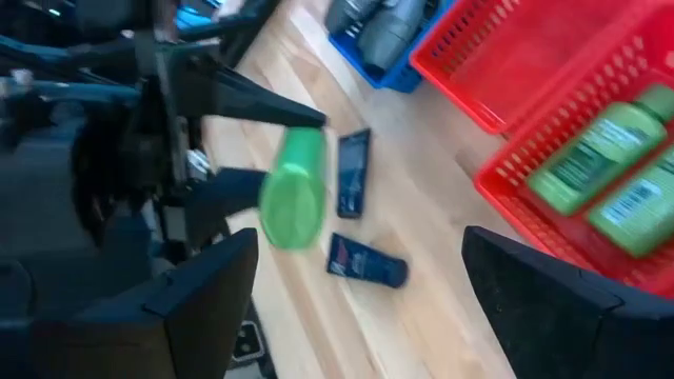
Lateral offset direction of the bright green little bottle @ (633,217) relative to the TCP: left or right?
right
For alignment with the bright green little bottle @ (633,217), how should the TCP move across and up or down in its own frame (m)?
It's 0.170 meters to the right and 0.032 meters down.
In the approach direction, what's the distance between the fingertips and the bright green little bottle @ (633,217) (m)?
0.092 meters in the pointing direction.
